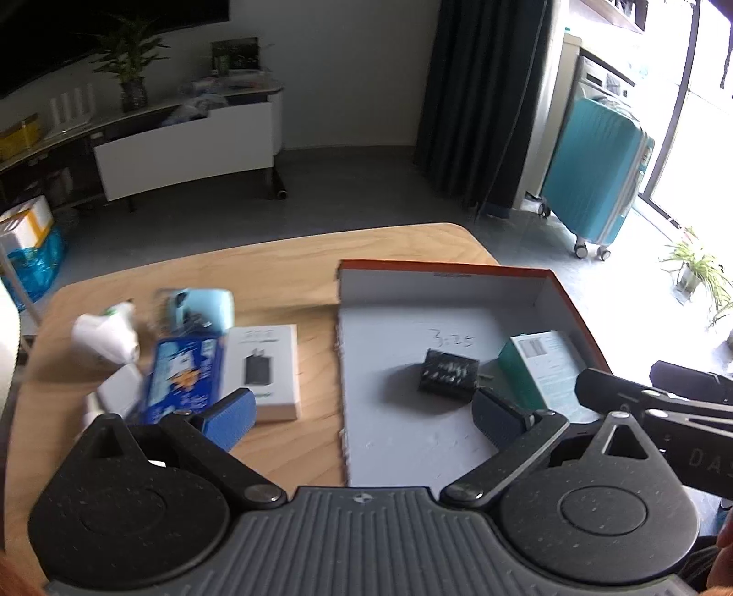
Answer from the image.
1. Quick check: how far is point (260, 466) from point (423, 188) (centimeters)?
134.6
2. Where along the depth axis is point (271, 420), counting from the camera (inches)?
9.2
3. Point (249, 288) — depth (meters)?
0.328
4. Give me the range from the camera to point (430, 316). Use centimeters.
31.8
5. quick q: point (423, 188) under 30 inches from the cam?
no
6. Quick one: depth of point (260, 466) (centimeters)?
21.0
